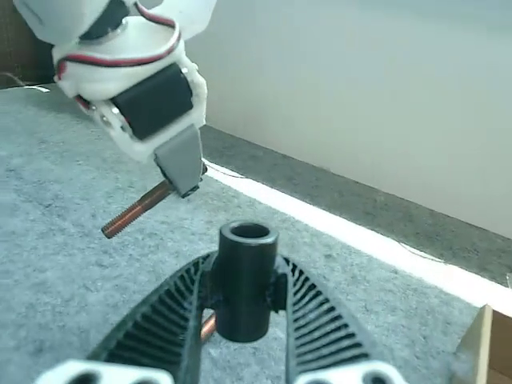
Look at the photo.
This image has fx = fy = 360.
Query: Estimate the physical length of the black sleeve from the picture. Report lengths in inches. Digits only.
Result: 1.6
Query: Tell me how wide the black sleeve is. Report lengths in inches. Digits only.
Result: 0.8
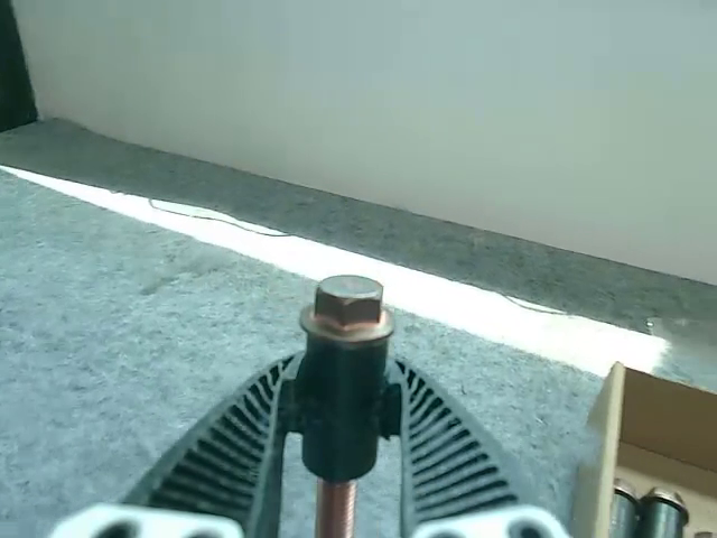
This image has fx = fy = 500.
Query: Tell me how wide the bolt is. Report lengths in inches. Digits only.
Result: 0.6
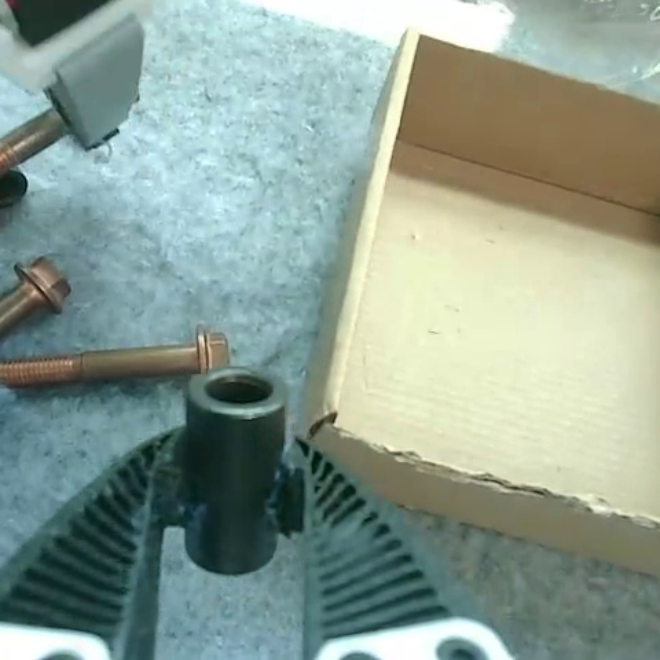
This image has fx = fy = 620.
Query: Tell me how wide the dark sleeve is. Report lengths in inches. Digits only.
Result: 0.7
